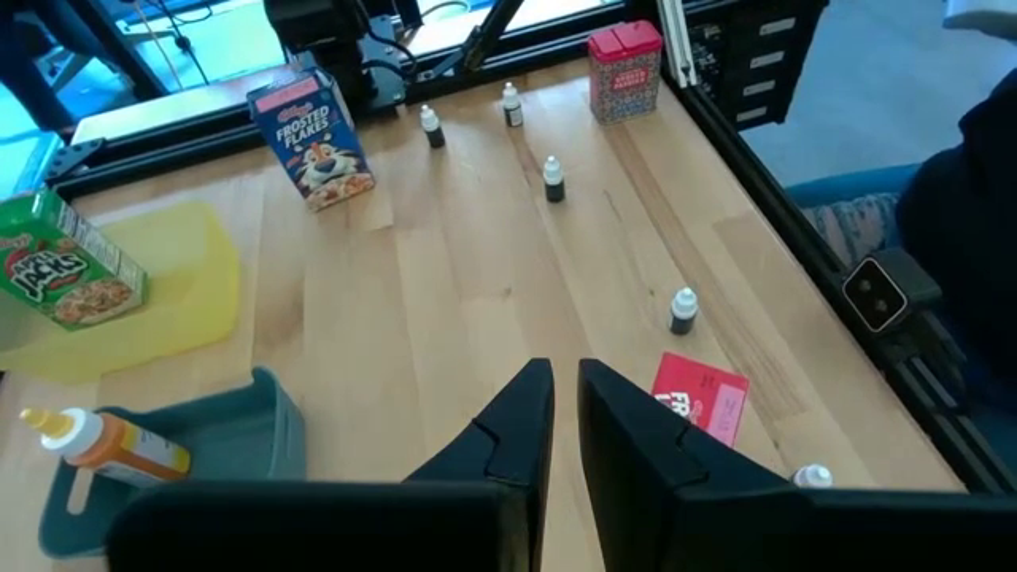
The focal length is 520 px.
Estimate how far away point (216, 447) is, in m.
0.401
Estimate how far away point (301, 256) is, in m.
0.509
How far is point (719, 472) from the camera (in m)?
0.061
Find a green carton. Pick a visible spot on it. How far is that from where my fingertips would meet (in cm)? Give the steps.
Where the fingertips would meet: pixel (561, 381), depth ≈ 11.0 cm
Green carton: pixel (58, 274), depth ≈ 44.2 cm
Ahead = object depth - fingertip depth = 44.2 - 11.0 = 33.2 cm
Right of the fingertips ≈ -40.6 cm
Down from the fingertips ≈ -3.4 cm
Total distance = √(ahead² + right² + down²) = √(33.2² + (-40.6)² + (-3.4)²) = 52.6 cm
